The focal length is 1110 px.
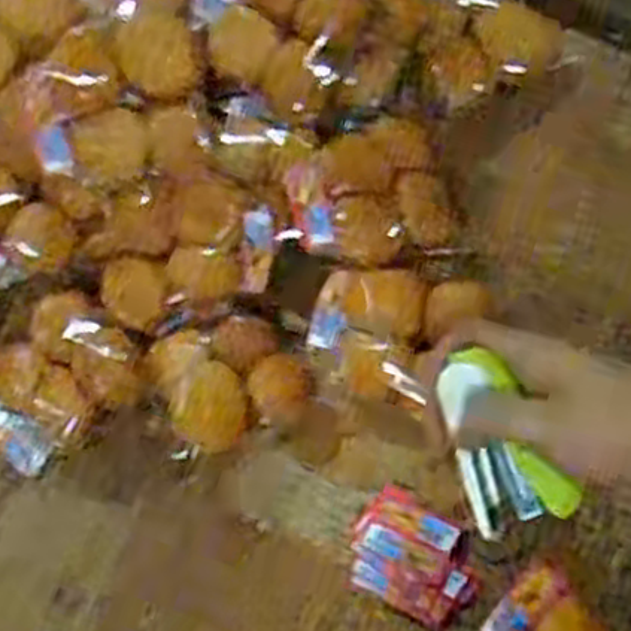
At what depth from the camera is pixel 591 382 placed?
49.7 cm

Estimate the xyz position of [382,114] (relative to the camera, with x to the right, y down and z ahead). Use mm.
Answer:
(45, -131, 735)

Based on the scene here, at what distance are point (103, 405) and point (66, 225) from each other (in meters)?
0.113

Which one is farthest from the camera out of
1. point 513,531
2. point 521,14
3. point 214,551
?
point 521,14

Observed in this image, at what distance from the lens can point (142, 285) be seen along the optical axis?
69.6 centimetres

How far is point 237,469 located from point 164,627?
10.2 cm

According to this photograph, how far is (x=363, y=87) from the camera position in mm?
735

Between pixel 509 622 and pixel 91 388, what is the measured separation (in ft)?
1.037

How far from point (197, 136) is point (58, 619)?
0.997 feet

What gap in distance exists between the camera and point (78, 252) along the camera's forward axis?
2.298 ft

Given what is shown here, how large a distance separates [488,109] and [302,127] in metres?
0.124

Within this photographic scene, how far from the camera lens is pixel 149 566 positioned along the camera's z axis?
2.196 ft

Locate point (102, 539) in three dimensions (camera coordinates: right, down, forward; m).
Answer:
(-0.129, 0.136, 0.678)

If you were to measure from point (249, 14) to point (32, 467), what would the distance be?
31.7cm

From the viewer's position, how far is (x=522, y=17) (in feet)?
2.461

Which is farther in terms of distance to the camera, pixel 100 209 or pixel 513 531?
pixel 100 209

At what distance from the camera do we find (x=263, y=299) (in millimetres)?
694

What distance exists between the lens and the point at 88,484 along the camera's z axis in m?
0.685

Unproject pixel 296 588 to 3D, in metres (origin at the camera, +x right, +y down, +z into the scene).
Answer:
(-0.011, 0.164, 0.661)

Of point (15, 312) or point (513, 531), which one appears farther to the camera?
point (15, 312)

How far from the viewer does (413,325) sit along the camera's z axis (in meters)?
0.680

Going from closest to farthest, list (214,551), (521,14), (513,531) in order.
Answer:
(513,531) → (214,551) → (521,14)
